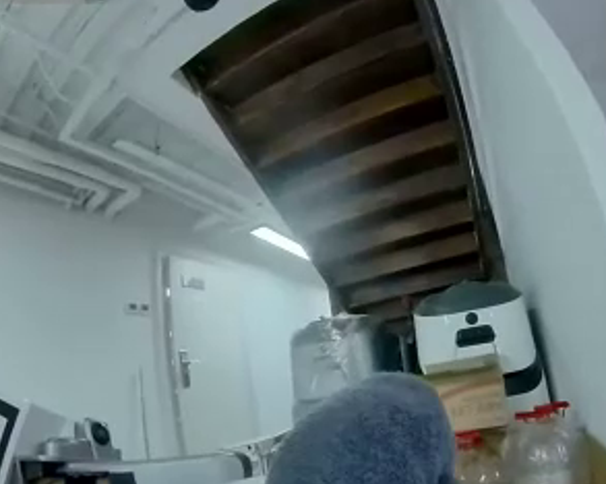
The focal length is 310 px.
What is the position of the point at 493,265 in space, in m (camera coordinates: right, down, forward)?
(1.397, 0.123, 2.053)

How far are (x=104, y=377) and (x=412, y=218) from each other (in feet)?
8.014

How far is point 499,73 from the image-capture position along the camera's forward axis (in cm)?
101.1

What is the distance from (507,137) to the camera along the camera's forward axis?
116.0 cm

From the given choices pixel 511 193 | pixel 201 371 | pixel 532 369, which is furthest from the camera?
pixel 201 371

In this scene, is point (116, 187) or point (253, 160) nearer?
point (253, 160)

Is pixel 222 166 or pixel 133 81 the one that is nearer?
pixel 133 81

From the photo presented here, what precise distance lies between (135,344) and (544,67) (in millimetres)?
2791

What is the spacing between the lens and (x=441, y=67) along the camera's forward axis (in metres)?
1.451

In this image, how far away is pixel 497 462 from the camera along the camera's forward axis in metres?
0.666

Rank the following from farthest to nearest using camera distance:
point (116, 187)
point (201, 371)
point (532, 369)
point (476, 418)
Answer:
point (201, 371) → point (116, 187) → point (532, 369) → point (476, 418)

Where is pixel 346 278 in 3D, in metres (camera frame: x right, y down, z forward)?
(0.342, 0.282, 2.479)

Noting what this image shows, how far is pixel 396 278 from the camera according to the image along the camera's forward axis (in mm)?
2434

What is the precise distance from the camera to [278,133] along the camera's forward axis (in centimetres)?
197.0

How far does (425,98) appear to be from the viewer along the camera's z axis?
1561mm

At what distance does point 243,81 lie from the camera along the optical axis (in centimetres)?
176.0

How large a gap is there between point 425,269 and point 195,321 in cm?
206.4

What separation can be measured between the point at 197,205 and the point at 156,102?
1.114 m

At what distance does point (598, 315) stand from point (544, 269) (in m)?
0.512

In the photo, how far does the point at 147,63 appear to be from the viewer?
1.505 metres

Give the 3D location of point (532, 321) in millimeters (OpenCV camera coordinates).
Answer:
(1224, 377, 1352)

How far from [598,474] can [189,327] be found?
9.555 feet

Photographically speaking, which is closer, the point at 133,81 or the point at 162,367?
the point at 133,81
